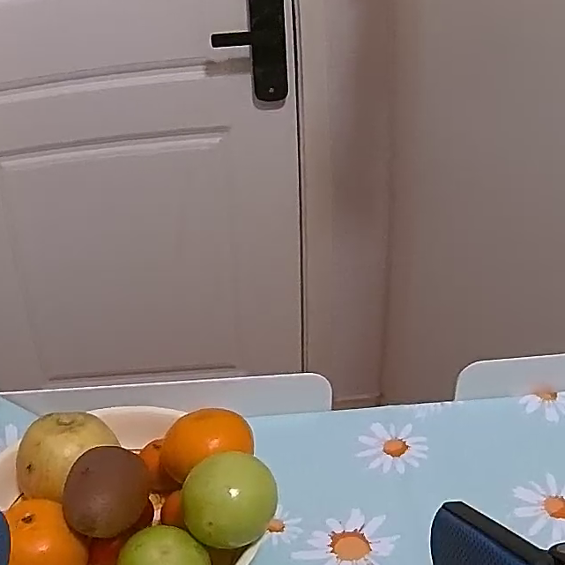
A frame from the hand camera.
**Question:** check: width of the brown kiwi < 3 cm? Answer yes or no.
**Answer:** No

**Question:** depth from camera for the brown kiwi
**Answer:** 37.0 cm

